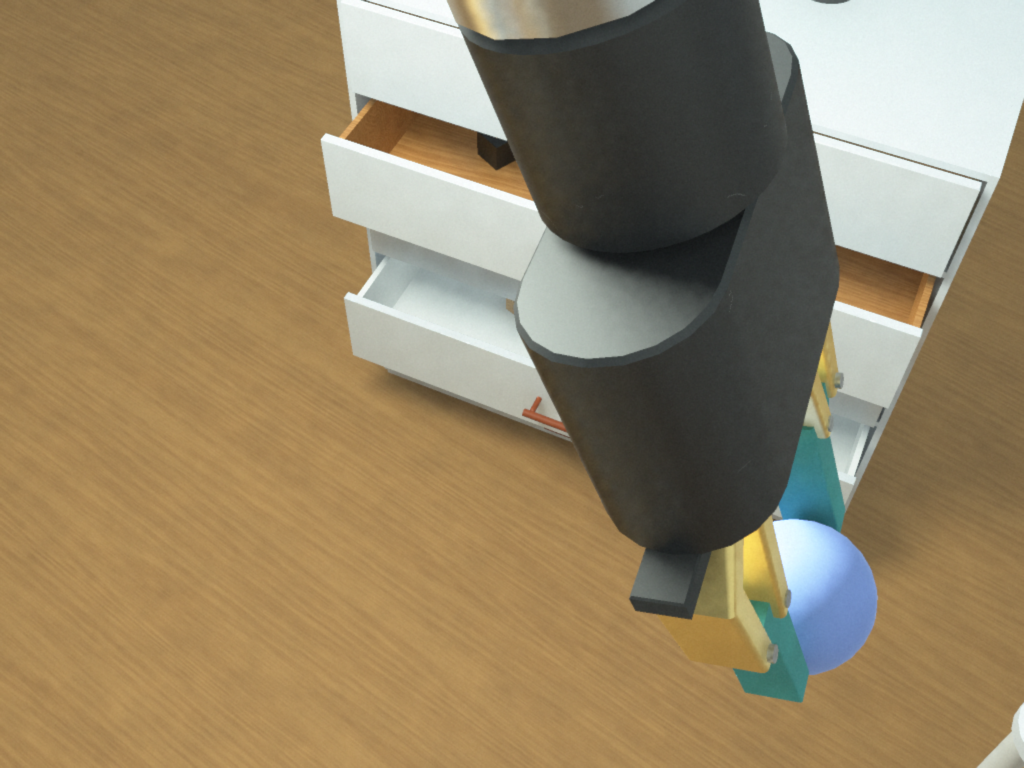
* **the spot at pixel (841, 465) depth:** 159.5 cm
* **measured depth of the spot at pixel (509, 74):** 18.8 cm
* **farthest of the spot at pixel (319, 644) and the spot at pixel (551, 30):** The spot at pixel (319, 644)
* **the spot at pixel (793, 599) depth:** 31.5 cm
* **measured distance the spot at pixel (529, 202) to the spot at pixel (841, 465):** 60.2 cm
